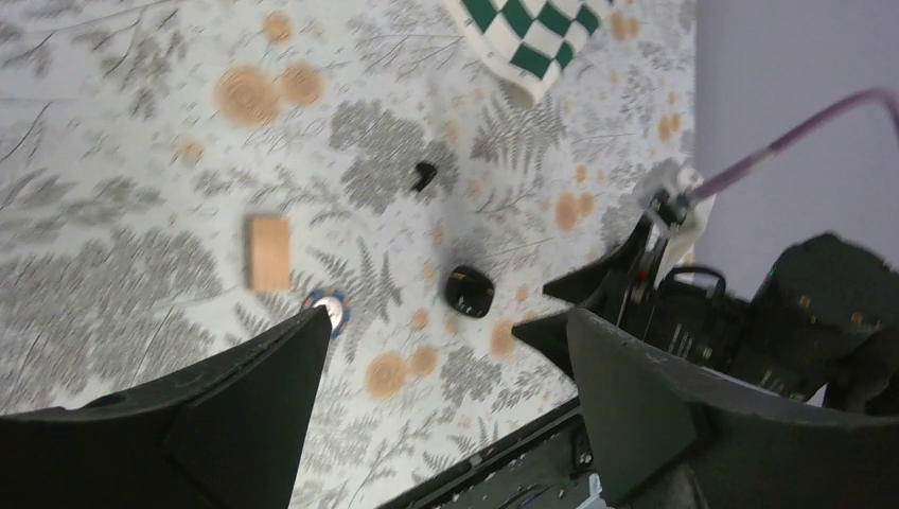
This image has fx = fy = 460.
How should I move, left or right, to get my gripper in line with the tiny black earbud at x=425, y=169? Return JSON. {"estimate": "left"}
How far ahead of your fingertips is the tiny black earbud at x=425, y=169, counting only the way the gripper faces? (in meters) Return JSON. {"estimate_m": 0.234}
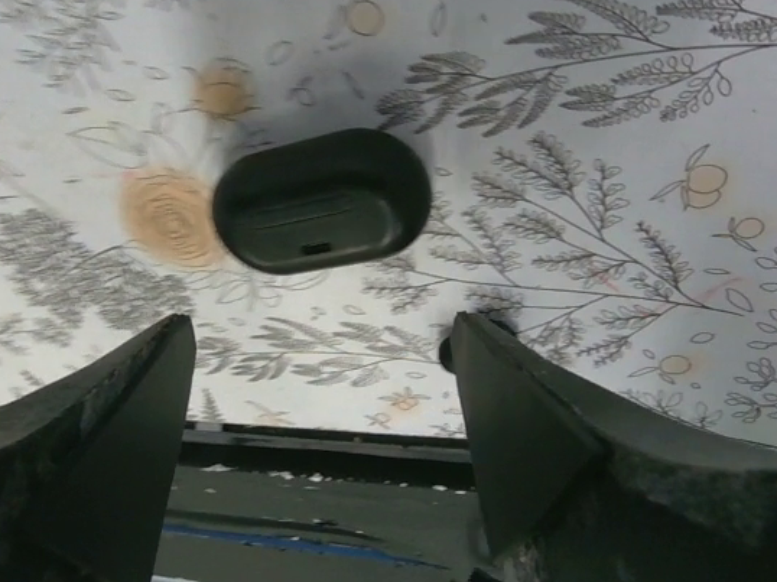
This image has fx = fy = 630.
How far ahead of your fingertips is the charging case at x=321, y=201, counting only the way the gripper faces? (in meters) Return JSON. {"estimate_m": 0.037}
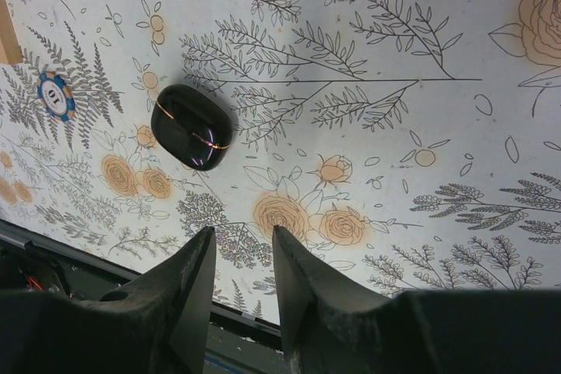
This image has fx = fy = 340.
How far ahead of your fingertips is the glossy black oval charging case at x=190, y=122, counting only the way the gripper faces? (in meters) Return JSON. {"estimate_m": 0.075}
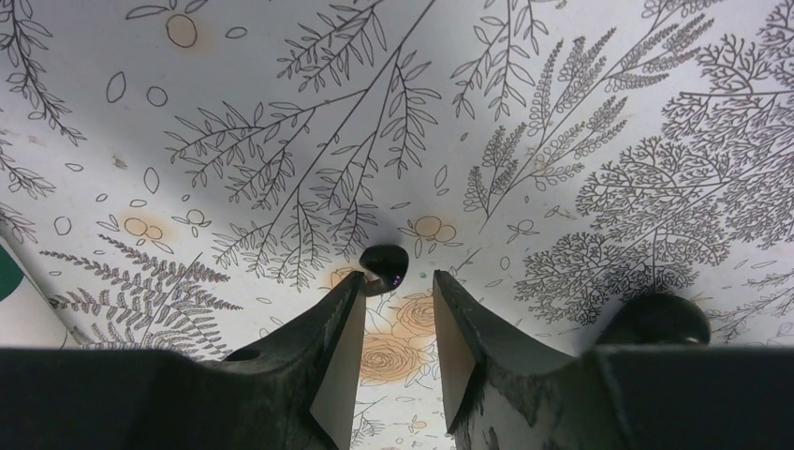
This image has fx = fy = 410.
How far ahead of your fingertips is the earbud at x=384, y=258, counting only the way the gripper faces? (in meters) Return JSON. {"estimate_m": 0.006}
